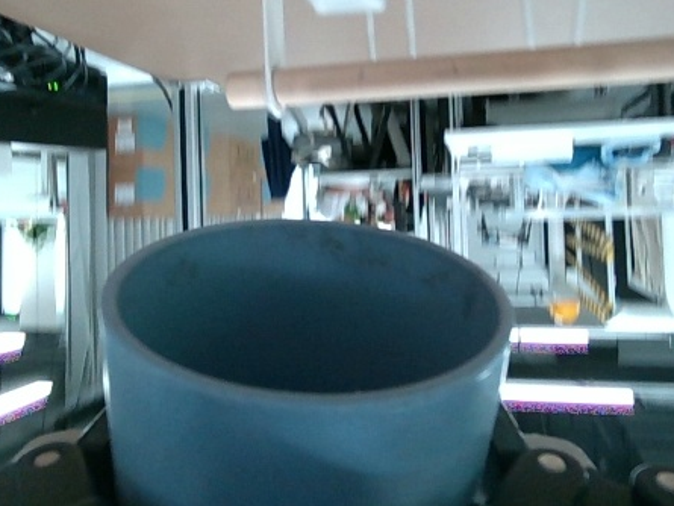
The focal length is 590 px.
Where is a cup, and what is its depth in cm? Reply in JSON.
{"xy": [305, 370], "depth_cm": 15.1}
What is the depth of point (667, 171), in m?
2.312
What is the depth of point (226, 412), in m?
0.079
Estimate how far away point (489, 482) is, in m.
0.115
